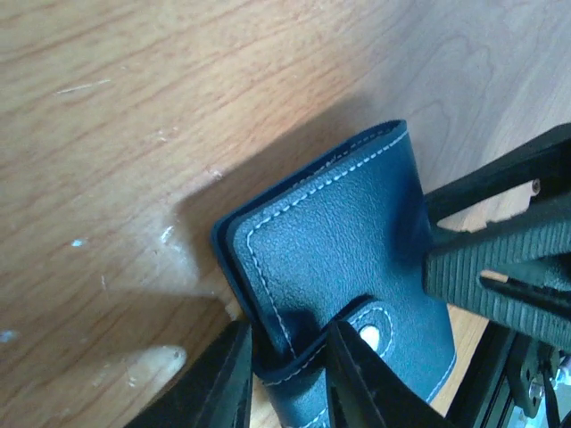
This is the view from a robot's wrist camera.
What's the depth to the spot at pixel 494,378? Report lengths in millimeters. around 228 millimeters
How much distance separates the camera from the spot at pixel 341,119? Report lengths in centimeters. around 11.8 centimeters
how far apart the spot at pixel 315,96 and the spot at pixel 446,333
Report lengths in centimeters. around 10.0 centimeters
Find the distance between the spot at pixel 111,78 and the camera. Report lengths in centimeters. around 7.2 centimeters
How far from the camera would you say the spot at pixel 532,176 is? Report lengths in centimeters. around 13.0 centimeters
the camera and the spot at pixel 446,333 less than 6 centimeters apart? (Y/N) N
